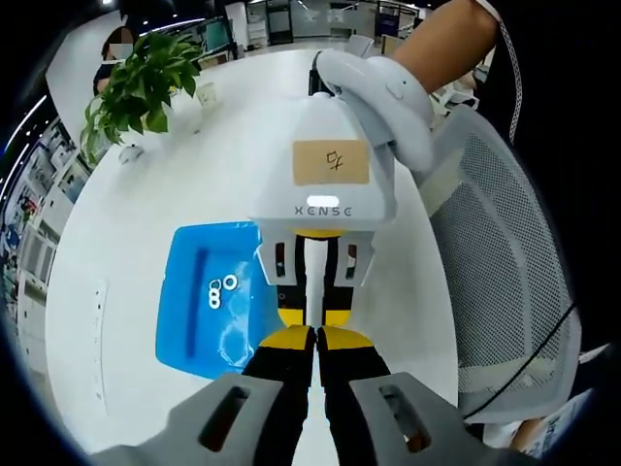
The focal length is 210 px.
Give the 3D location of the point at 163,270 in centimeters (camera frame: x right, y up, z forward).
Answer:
(-23.1, -5.6, 24.7)

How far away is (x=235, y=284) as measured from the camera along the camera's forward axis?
0.760 ft

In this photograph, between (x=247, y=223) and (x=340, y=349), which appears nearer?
(x=340, y=349)

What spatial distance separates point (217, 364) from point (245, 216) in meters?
0.204

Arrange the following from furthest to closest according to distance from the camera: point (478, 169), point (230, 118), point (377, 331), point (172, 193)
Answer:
point (230, 118) → point (172, 193) → point (478, 169) → point (377, 331)

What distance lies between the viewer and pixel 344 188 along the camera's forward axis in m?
0.066

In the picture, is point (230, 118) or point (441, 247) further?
point (230, 118)

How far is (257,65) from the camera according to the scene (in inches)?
31.71

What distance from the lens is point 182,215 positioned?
297 mm

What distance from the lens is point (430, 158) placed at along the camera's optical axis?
6.9 cm

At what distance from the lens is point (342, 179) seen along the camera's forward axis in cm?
6.6

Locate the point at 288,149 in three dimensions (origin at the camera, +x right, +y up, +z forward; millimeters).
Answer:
(-9, 29, 66)

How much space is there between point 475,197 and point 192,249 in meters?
0.421

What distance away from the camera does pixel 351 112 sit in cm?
6.5

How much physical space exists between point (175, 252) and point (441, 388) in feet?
1.191

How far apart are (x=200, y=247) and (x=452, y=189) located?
422mm

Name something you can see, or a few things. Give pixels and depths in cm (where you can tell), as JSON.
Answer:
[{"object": "container", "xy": [194, 329], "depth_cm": 20.3}, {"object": "tweezers", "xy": [311, 282]}, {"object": "mesh chair", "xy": [495, 253]}]

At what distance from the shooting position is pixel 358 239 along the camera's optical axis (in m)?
0.141
